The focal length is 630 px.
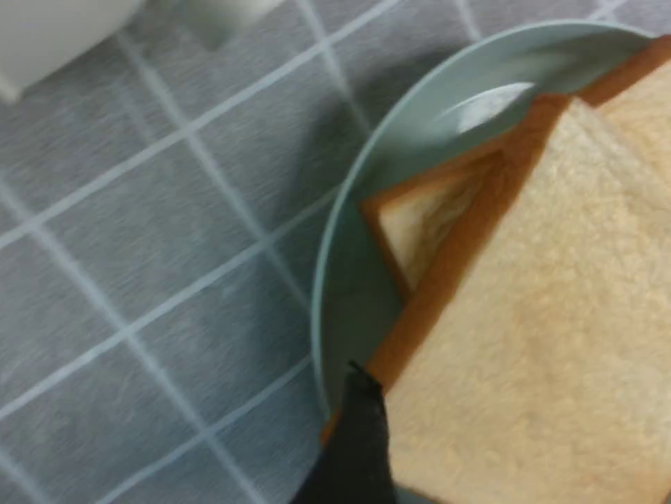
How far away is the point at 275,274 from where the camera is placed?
0.197 m

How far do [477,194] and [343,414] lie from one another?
4.06 inches

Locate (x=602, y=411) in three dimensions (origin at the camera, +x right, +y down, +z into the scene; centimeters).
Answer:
(8.5, 5.1, 20.5)

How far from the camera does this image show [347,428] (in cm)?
9.1

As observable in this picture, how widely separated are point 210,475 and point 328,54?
13.6 cm

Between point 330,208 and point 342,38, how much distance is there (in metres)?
0.051

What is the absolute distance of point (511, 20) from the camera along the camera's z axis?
8.42 inches

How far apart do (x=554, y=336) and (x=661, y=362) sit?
0.045 m

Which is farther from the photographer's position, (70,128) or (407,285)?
(407,285)

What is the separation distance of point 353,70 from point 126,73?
67mm

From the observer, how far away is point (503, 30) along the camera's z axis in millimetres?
213

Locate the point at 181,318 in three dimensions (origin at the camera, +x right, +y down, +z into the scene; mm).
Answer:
(-47, 20, 189)

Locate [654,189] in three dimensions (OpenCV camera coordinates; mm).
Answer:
(95, -19, 192)

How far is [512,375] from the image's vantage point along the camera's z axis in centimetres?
19.0

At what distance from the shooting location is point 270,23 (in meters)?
0.181

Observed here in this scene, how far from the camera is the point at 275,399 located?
0.202m

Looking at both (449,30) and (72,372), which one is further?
(449,30)

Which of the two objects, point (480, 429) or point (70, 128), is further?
point (480, 429)

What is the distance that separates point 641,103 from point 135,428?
18.3cm

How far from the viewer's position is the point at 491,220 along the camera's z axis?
174 mm

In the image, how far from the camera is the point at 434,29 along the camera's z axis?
0.665 feet
